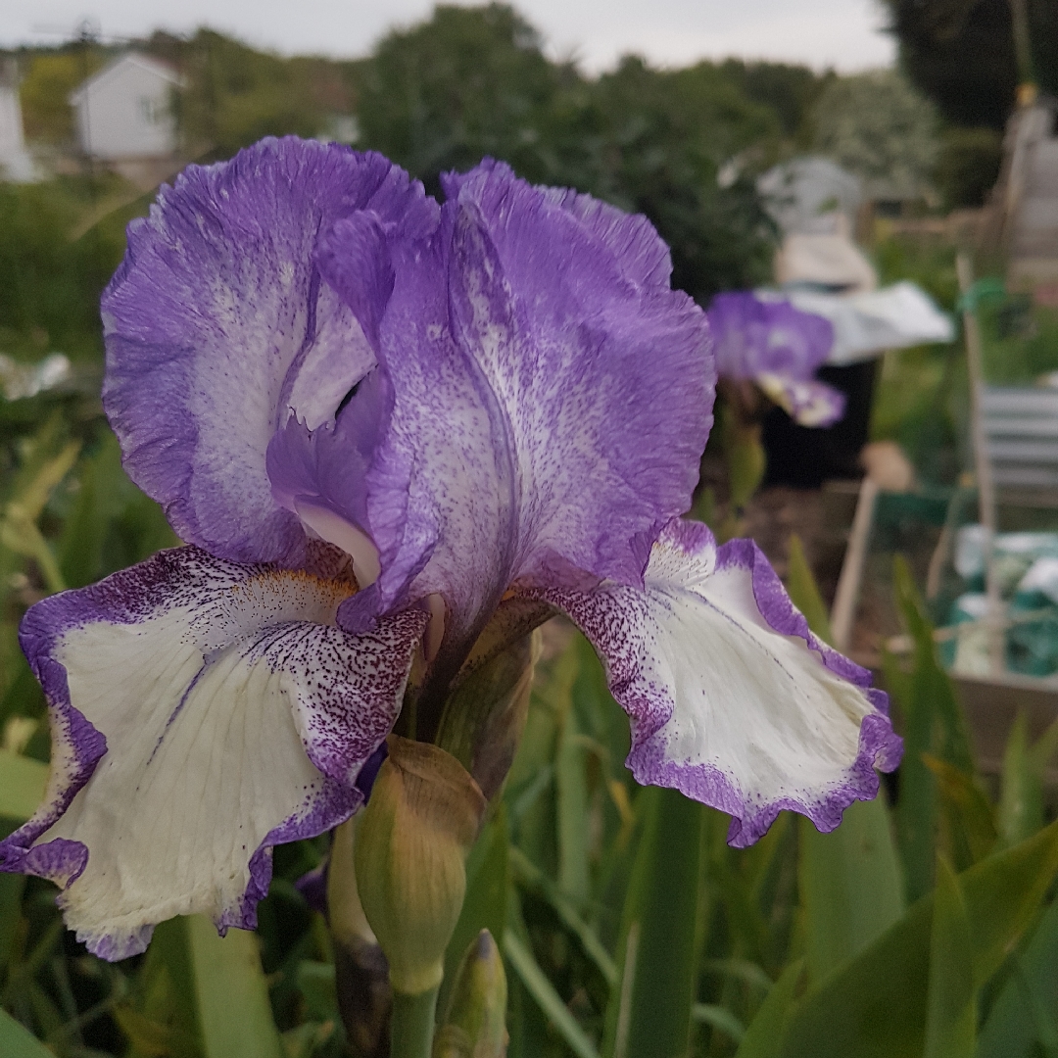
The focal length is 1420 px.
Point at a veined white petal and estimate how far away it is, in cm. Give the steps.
Position in the image: (732, 687)
Edge pixels: (602, 585), (849, 801)
Span in the image = sqrt((849 - 602)**2 + (801 - 585)**2) = 328 px
Physical span ~ 5.6 cm
Depth = focal length * physical span / span in the image = 1420 * 5.6 / 328 = 24.2 cm
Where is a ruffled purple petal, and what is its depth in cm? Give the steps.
Position in the image: (527, 400)
Edge pixels: (459, 653), (569, 193)
Span in the image = sqrt((569 - 459)**2 + (653 - 193)**2) = 473 px
Physical span ~ 7.9 cm
Depth = focal length * physical span / span in the image = 1420 * 7.9 / 473 = 23.7 cm
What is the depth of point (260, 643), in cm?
23.8
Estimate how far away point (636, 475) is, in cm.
24.1
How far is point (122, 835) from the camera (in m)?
0.230
